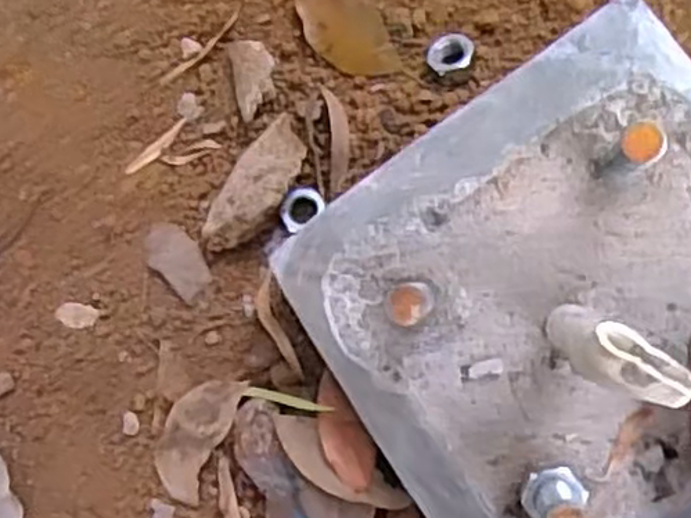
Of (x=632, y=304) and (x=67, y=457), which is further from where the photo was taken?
(x=67, y=457)

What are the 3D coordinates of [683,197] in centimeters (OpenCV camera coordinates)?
(14.0, -2.6, 38.6)

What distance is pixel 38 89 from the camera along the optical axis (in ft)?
1.747

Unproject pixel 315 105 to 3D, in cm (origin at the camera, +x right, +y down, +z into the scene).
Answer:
(-1.6, -8.2, 49.2)

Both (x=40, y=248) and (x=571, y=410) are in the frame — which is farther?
(x=40, y=248)

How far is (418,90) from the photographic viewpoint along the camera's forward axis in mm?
478

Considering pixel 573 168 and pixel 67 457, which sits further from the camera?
pixel 67 457

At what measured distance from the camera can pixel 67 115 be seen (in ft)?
1.716

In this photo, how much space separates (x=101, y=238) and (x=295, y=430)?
16.0 cm

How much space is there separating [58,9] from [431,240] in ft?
0.951

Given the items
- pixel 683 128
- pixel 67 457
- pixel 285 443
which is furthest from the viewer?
pixel 67 457

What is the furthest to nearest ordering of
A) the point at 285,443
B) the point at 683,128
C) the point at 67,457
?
the point at 67,457
the point at 285,443
the point at 683,128

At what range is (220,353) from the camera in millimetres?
487

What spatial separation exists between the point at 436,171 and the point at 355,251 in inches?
1.96

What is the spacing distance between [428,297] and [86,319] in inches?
8.05

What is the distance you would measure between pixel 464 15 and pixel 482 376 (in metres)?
0.204

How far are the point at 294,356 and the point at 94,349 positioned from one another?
0.375 ft

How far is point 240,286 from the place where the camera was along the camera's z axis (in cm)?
48.7

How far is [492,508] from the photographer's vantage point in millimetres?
389

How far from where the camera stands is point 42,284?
1.643 ft

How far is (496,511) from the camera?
0.389 meters

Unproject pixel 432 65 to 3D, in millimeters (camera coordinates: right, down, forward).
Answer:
(45, -100, 475)

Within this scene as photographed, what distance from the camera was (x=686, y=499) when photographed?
38.5 centimetres
